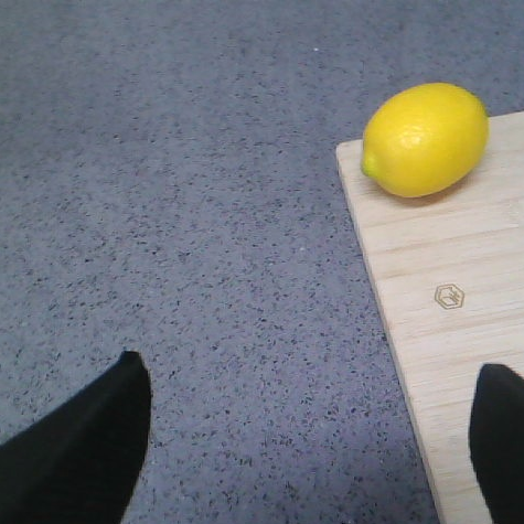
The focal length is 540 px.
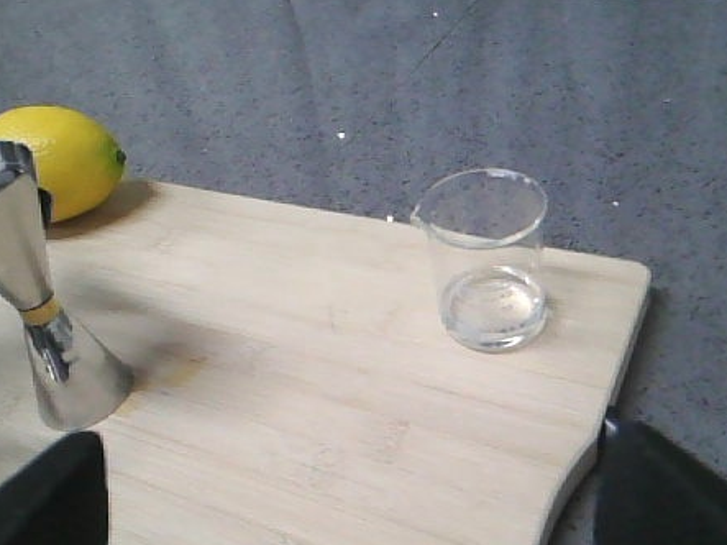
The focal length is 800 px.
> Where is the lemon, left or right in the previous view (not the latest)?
right
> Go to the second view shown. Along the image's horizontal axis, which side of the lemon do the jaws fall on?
right
